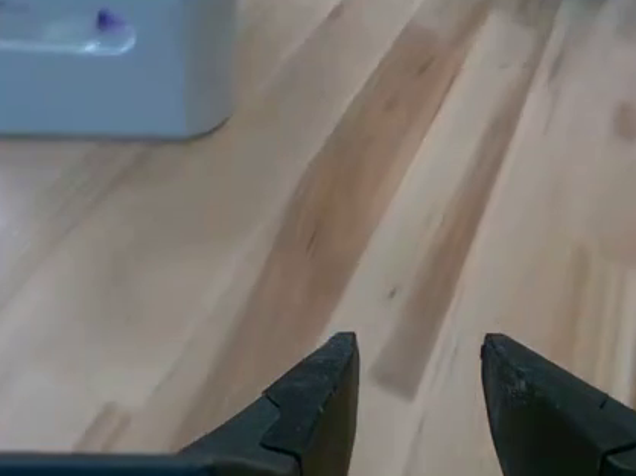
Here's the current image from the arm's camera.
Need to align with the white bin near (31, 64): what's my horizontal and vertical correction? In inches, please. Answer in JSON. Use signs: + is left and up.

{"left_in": 6, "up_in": 3}

